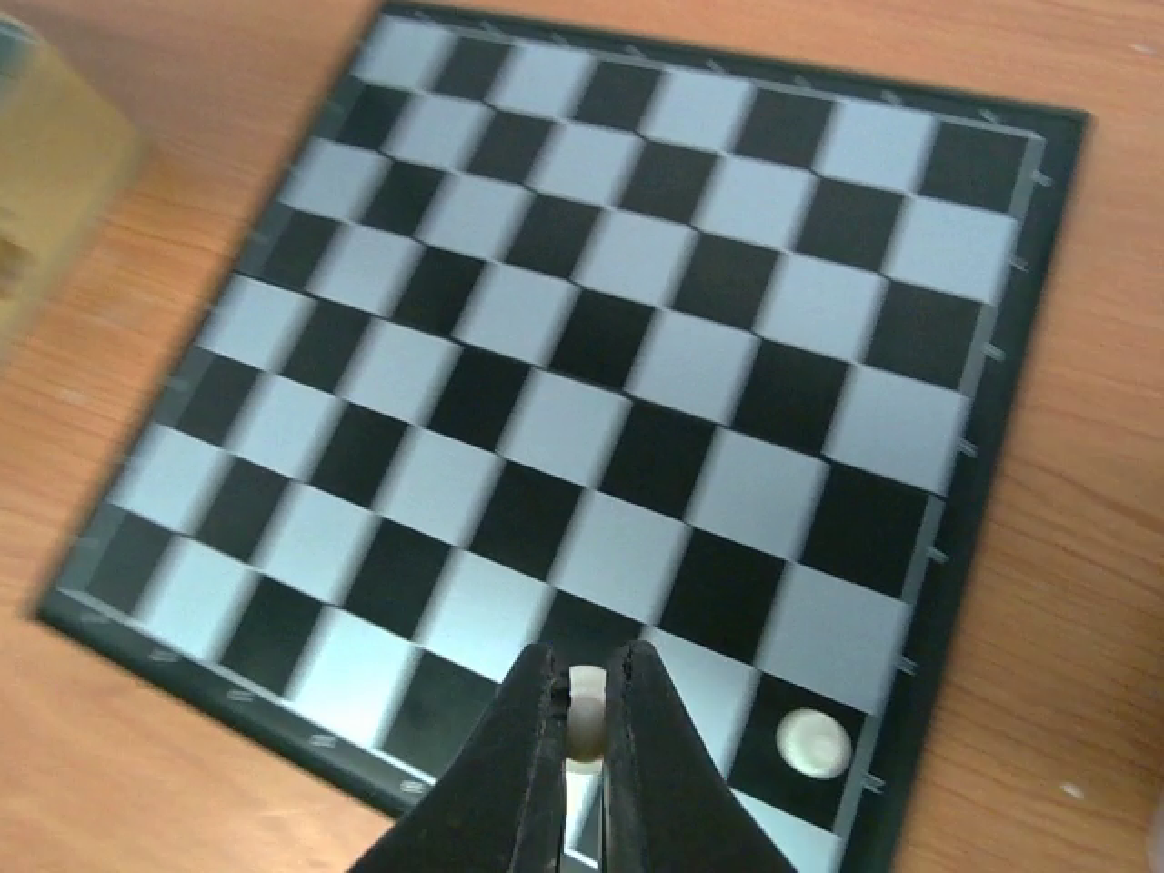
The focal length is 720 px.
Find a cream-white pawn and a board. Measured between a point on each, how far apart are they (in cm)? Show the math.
Cream-white pawn: at (813, 744), depth ≈ 18.5 cm
Board: at (604, 341), depth ≈ 23.5 cm
Gap across the image ≈ 12.4 cm
Depth gap = 23.5 - 18.5 = 5.0 cm
Straight-line distance = √(gap across the image² + depth gap²) = √(12.4² + 5.0²) = 13.4 cm
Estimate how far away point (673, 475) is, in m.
0.217
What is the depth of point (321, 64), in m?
0.321
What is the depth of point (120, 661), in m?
0.231
